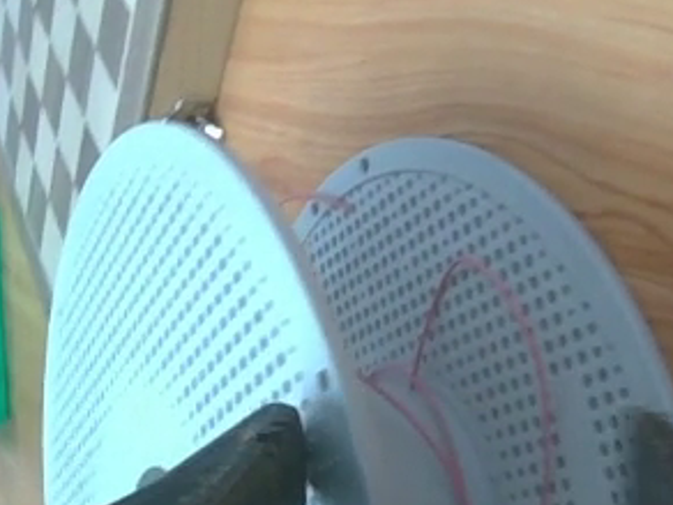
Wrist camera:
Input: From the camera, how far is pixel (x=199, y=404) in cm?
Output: 18.8 cm
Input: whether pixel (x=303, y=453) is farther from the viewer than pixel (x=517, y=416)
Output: no
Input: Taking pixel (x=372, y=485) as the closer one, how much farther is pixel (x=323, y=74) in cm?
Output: 15.1 cm
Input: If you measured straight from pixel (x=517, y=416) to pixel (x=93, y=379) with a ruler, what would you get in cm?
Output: 10.4 cm
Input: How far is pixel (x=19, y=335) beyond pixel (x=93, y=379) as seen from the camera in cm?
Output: 41.3 cm
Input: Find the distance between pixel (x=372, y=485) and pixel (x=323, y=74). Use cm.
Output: 17.1 cm
